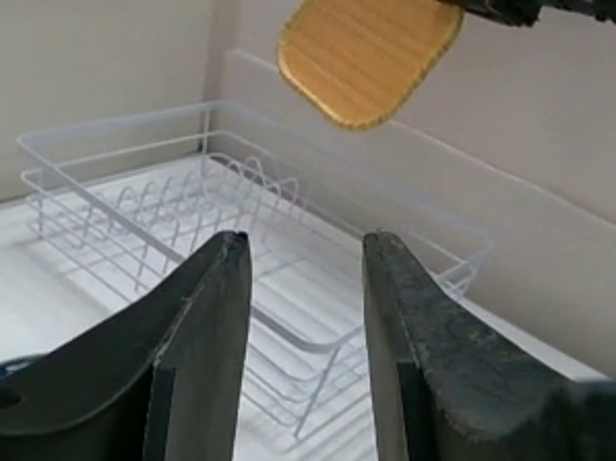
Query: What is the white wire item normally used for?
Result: Drying dishes
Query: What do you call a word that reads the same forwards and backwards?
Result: A word that reads the same in both directions is called a palindrome.
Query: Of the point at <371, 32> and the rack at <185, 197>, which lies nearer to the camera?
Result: the point at <371, 32>
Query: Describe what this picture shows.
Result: A white wire dish rack sits on a white surface beside a pale wall. Two dark gripper fingers reach in from the bottom of the view. A flat orange-yellow object with rounded corners is at the top, next to something dark.
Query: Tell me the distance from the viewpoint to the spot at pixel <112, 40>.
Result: 0.976 m
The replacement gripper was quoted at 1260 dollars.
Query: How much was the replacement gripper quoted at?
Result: 1260 dollars
